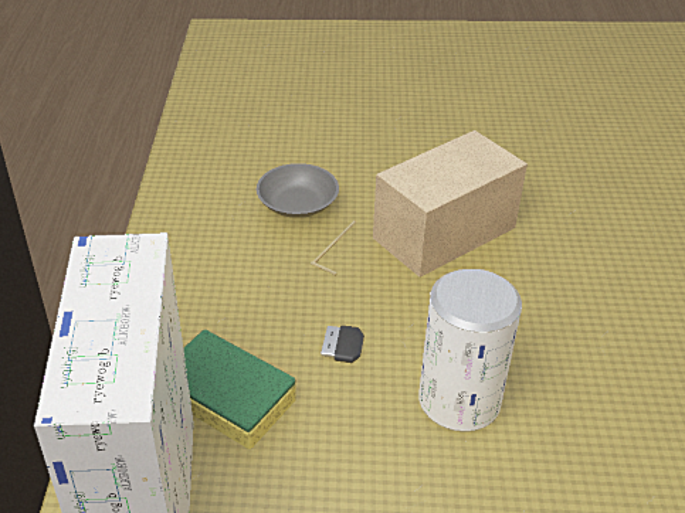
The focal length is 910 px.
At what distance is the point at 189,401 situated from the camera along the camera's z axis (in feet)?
2.32

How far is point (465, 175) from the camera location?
86.4 cm

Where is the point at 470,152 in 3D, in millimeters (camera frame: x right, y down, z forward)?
(122, -100, 892)

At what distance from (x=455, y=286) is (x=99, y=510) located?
30.4 centimetres

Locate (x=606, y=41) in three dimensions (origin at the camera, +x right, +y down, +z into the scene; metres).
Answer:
(0.342, -0.280, 1.223)

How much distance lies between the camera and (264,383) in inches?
28.96

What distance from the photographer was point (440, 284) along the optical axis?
2.267 ft

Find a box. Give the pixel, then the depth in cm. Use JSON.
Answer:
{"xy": [447, 201], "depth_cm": 83.4}

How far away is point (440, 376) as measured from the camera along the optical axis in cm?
70.6

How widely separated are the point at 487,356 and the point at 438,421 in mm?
88

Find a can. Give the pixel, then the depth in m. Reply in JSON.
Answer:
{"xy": [468, 347], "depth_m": 0.673}

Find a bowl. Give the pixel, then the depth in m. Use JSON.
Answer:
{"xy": [297, 190], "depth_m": 0.967}

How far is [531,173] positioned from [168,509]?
23.64 inches

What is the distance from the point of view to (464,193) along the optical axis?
84.3 cm

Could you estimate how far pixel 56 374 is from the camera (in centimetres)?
50.7

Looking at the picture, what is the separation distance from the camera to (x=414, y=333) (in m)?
0.82
